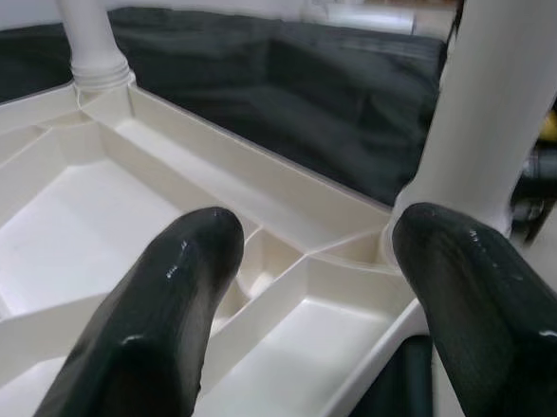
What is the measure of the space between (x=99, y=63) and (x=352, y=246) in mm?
246

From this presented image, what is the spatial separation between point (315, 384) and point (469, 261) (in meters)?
0.103

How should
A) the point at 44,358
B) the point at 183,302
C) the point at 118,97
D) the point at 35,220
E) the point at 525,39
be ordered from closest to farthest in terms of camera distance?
the point at 183,302 < the point at 525,39 < the point at 44,358 < the point at 35,220 < the point at 118,97

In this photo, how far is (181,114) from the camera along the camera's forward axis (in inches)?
11.36

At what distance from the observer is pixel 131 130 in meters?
0.313

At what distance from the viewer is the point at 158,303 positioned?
6.1 centimetres

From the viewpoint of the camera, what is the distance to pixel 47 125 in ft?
0.926

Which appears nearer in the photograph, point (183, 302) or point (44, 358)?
point (183, 302)

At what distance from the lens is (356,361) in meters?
0.157

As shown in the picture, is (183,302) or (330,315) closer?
(183,302)

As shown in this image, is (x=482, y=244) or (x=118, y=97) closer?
(x=482, y=244)

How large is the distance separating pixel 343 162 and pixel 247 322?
0.470 feet

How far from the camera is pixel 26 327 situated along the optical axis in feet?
0.481

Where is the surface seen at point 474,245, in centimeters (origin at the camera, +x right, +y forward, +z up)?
(3.6, 6.9, -0.7)

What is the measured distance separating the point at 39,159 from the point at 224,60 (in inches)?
9.79

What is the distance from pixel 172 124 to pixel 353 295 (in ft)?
0.645

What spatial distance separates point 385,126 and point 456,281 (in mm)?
256

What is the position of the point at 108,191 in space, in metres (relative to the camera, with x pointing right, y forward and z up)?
(-0.109, 0.246, 0.011)

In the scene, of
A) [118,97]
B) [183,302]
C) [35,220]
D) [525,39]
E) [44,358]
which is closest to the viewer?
[183,302]

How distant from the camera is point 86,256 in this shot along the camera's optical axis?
20.4 centimetres

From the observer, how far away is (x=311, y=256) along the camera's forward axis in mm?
181

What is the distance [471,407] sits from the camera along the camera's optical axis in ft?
0.220

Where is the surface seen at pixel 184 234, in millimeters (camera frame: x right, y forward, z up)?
(-19, 77, -5)
